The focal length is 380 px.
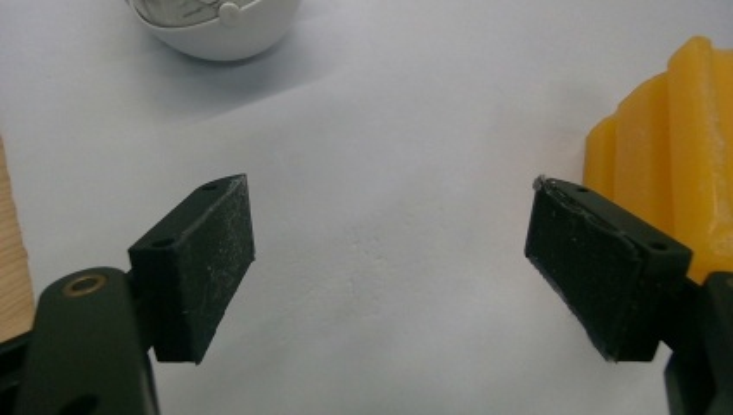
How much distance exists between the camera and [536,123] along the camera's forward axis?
0.719ft

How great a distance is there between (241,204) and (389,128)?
0.395ft

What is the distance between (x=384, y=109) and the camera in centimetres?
20.9

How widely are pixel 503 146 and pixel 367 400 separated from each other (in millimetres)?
147

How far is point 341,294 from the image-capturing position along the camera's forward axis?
0.524 ft

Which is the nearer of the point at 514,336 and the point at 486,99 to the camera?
the point at 514,336

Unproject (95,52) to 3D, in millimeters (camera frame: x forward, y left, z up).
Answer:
(205, 149, 85)

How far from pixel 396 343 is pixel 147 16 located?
0.605 ft

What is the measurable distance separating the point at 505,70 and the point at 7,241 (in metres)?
0.269

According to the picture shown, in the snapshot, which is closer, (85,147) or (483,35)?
(85,147)

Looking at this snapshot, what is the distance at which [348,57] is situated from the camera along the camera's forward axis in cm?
22.4

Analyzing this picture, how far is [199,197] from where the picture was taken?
9.1 centimetres

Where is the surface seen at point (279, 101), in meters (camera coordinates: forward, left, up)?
(0.204, 0.048, 0.058)

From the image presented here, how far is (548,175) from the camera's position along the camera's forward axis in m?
0.203

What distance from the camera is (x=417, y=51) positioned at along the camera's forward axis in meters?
0.234

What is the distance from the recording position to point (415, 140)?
7.95 inches

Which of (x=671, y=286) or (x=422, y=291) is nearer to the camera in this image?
(x=671, y=286)

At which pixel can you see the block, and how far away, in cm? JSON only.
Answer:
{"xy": [675, 147], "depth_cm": 14.1}
